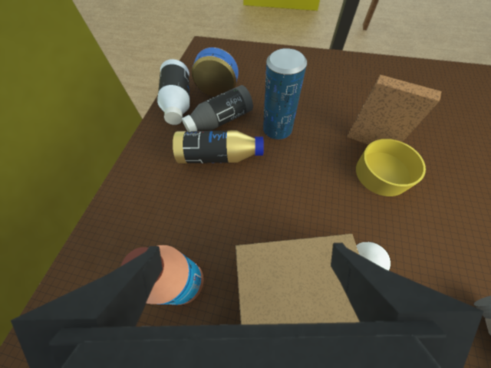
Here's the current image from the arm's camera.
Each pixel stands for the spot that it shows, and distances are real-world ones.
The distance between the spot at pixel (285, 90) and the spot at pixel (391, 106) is 154 millimeters.
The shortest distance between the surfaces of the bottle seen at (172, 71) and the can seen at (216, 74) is 11 millimeters.
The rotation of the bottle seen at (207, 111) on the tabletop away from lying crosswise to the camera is 33°.
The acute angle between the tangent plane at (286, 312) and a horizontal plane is 0°.
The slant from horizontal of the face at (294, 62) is 0°.
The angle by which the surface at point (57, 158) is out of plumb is 0°.
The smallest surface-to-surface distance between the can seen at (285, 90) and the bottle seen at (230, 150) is 25 millimeters.
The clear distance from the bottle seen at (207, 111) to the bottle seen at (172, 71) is 5 millimeters.
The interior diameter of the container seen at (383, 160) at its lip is 79 millimeters.
